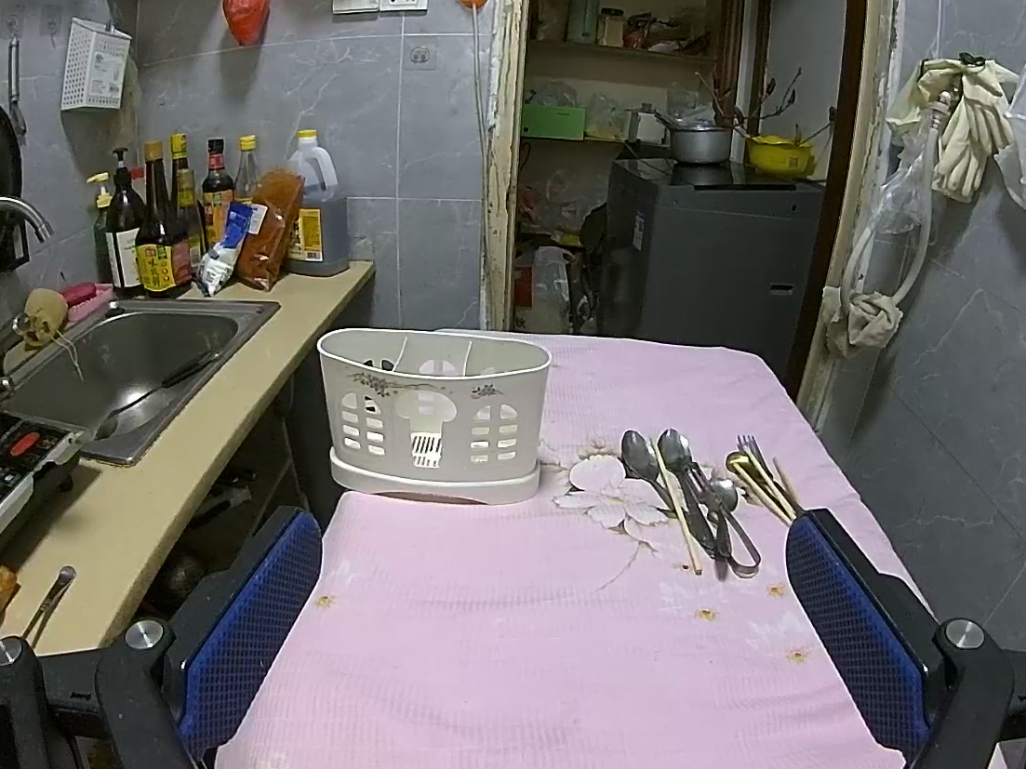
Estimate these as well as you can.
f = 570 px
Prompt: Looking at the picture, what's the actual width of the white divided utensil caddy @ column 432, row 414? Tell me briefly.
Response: Best guess: 0.177 m.

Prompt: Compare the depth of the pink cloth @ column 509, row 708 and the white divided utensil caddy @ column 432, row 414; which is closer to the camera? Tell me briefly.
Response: The pink cloth.

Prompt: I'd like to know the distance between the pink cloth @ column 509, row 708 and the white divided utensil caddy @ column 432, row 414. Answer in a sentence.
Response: It comes to 0.227 m.

